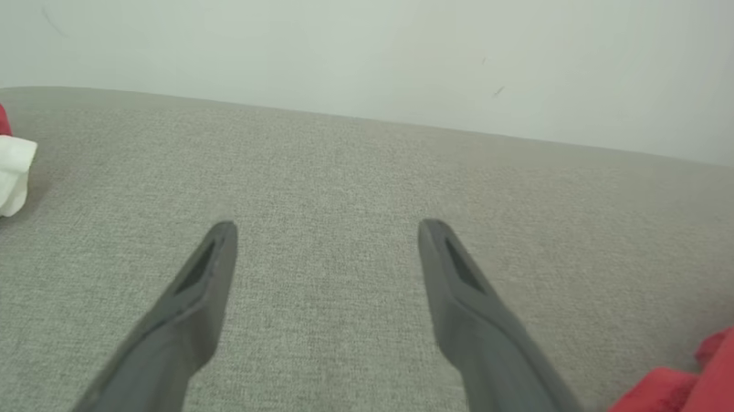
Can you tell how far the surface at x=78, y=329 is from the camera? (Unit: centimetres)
18.1 centimetres

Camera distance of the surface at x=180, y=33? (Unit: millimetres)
536 millimetres

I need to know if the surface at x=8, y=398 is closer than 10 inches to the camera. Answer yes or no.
yes

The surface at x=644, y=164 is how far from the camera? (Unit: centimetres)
46.2 centimetres

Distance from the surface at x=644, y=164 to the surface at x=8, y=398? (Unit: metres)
0.531 metres

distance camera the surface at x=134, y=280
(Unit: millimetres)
208 millimetres

